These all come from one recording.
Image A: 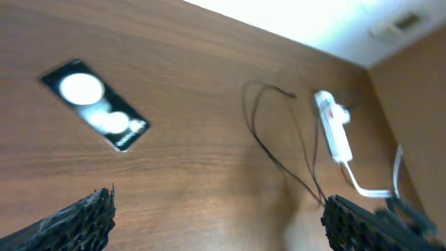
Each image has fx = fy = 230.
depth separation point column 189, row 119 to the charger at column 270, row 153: 7.2 cm
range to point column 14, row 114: 31.0 cm
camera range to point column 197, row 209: 39.0 cm
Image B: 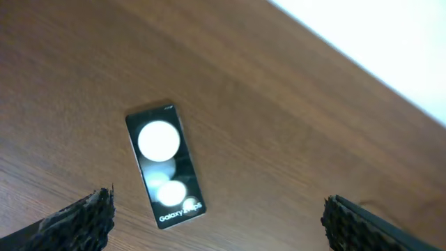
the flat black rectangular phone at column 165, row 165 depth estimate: 31.5 cm
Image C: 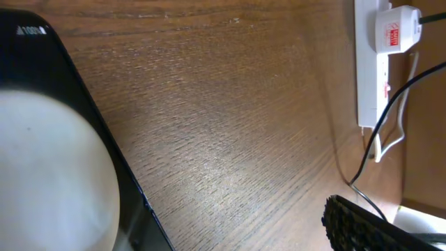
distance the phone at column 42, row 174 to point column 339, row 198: 11.0 cm
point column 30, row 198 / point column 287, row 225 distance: 19.3 cm
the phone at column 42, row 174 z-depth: 7.6 cm
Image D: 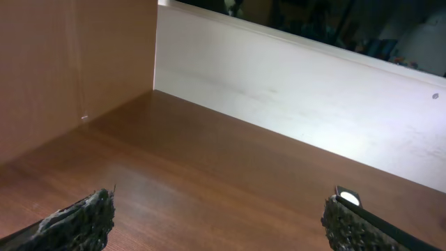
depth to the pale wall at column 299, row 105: 90.6 cm
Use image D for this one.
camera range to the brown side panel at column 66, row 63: 58.2 cm
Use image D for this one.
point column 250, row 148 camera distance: 81.7 cm
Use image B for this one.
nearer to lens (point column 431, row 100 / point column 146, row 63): Point column 146, row 63
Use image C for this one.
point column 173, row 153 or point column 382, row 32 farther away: Point column 382, row 32
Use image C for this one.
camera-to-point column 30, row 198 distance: 7.4 cm
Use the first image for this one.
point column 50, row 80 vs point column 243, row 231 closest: Point column 50, row 80
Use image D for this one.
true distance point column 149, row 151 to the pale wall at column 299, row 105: 59.8 cm
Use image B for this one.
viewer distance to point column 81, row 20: 31.3 cm
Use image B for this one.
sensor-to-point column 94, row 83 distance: 31.0 cm
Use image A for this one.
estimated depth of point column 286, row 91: 63.9 cm
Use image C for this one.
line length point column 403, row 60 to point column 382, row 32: 31.6 cm
